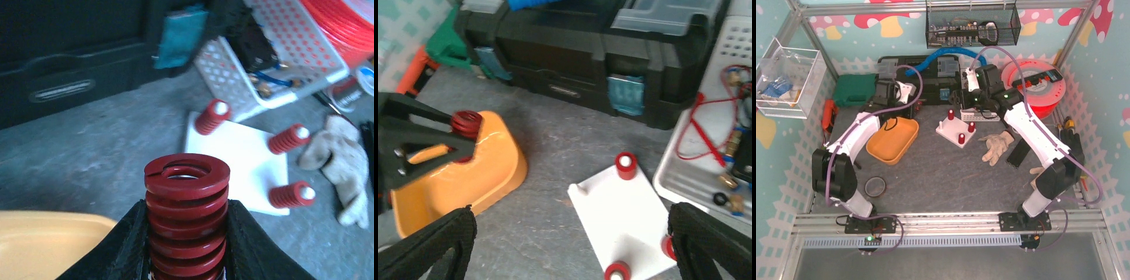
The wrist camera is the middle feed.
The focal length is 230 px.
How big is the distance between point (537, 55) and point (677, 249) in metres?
0.302

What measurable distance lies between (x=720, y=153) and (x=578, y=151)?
221 millimetres

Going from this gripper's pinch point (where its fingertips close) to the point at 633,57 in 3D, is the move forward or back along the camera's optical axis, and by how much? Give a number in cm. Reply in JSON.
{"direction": "forward", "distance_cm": 15.7}

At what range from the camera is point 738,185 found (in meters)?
0.315

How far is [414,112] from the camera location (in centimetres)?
22.2

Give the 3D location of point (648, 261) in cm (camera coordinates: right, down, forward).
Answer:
(11.5, 16.5, 30.4)

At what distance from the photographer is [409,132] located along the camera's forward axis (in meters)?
0.187

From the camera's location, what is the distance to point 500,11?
0.327 m

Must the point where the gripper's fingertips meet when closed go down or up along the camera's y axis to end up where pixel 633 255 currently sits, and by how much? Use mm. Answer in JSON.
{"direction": "down", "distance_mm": 128}

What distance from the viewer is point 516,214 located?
39.5 cm

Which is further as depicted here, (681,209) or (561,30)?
(561,30)

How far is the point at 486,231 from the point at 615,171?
24.7cm

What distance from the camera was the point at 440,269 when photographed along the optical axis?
0.080 m

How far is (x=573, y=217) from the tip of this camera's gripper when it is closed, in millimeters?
288

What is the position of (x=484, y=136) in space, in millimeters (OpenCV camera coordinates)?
(-162, -4, 470)

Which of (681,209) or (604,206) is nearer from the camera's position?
(681,209)

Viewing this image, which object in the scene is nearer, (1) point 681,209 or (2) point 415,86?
(1) point 681,209

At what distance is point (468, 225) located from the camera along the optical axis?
91 mm

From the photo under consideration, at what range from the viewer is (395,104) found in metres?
0.211

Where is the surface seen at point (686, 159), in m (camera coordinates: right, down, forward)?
(0.187, 0.030, 0.343)

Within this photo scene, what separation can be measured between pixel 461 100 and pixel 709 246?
0.576 meters

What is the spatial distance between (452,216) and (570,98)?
14.17 inches

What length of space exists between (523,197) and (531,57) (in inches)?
9.30

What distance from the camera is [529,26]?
29.6cm

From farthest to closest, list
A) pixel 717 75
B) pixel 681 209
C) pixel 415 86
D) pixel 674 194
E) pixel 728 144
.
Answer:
pixel 415 86
pixel 717 75
pixel 728 144
pixel 674 194
pixel 681 209

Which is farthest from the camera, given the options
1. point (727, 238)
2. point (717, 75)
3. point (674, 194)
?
point (717, 75)

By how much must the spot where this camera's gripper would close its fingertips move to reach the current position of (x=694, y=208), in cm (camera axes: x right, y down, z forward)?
(4.6, -0.8, -1.5)
